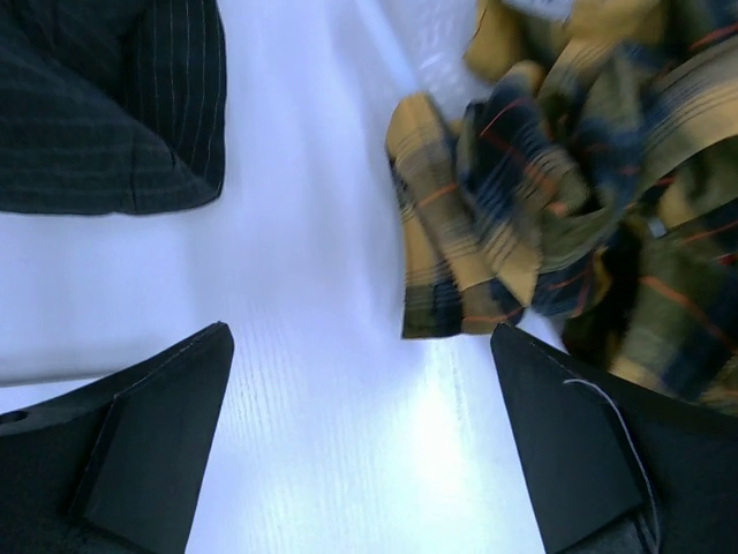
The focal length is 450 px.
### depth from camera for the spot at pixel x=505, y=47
0.305 m.

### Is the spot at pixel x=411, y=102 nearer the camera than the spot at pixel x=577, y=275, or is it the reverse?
The spot at pixel x=577, y=275.

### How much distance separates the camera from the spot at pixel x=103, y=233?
0.326 m.

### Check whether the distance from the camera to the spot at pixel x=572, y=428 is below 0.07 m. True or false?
False.

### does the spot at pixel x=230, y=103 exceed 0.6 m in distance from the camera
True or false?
False.

